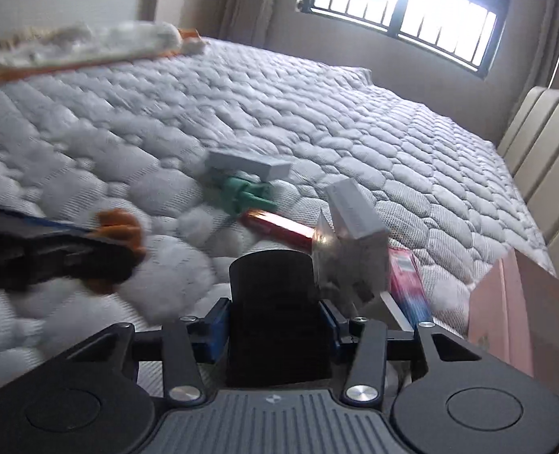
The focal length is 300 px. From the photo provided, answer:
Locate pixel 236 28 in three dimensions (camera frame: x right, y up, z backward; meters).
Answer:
(-0.330, 1.554, -1.952)

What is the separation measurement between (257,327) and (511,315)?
18.0 centimetres

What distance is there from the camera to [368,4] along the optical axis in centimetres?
161.1

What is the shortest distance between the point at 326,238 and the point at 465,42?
2.134 meters

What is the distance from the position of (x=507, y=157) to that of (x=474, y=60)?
4.060ft

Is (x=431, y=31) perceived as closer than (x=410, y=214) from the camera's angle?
No

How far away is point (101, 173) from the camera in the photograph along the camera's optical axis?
0.887 feet

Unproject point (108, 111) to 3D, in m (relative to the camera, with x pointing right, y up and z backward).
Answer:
(-0.271, 0.186, -0.394)

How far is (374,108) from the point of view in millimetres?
738

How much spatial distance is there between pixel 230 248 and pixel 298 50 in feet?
7.221

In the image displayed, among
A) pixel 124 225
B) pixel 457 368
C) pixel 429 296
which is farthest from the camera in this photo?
pixel 429 296

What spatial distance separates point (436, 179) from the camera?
0.462 meters

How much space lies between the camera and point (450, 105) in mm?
1654

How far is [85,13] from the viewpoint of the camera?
112.7cm

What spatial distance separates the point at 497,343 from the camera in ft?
0.507

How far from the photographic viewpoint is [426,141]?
63.2 cm

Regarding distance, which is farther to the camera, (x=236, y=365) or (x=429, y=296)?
(x=429, y=296)

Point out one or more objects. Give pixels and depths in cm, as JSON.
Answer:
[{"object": "pink-blue pack", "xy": [410, 281], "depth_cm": 23.4}]
